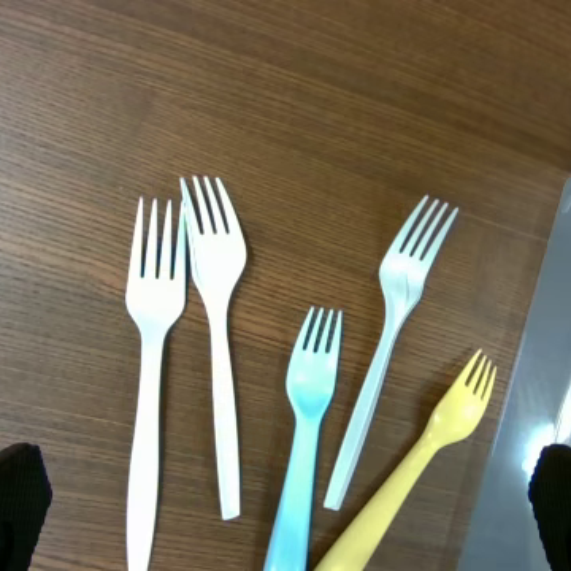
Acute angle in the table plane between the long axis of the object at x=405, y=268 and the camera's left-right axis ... 66 degrees
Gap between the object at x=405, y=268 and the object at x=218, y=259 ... 0.043 m
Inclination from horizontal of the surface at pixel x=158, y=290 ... 3 degrees
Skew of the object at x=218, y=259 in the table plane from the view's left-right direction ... 83 degrees
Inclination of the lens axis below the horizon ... 77 degrees
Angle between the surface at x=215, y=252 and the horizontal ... 4 degrees
